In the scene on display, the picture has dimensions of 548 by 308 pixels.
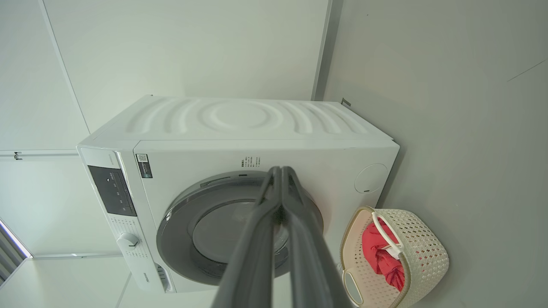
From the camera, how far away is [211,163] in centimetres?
39.2

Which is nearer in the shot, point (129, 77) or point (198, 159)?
point (198, 159)

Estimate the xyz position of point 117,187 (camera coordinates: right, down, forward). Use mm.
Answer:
(-290, 67, 391)

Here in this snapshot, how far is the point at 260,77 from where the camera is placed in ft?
2.792

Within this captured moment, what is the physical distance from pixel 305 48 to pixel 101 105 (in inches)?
32.49

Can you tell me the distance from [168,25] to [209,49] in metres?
0.154

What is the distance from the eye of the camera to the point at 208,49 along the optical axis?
77.3 cm

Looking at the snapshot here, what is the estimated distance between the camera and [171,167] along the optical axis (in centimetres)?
38.0

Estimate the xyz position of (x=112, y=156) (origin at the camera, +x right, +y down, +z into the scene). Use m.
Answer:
(-0.276, 0.007, 0.361)

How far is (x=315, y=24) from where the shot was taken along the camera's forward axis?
2.567ft

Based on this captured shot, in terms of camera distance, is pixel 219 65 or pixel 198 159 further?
pixel 219 65

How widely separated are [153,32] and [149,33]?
0.014 metres

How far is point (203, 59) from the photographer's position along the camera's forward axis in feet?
2.584

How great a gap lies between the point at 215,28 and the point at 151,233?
0.691 metres

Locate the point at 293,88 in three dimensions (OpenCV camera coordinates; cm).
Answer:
(9.7, -27.3, 89.2)

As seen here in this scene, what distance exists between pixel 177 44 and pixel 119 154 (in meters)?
0.562

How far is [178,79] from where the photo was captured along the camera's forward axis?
80.9 cm

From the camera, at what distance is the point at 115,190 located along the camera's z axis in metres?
0.393

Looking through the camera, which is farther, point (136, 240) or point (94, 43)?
point (94, 43)

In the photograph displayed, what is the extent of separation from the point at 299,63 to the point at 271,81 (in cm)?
13.4

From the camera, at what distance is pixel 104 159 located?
0.362 m
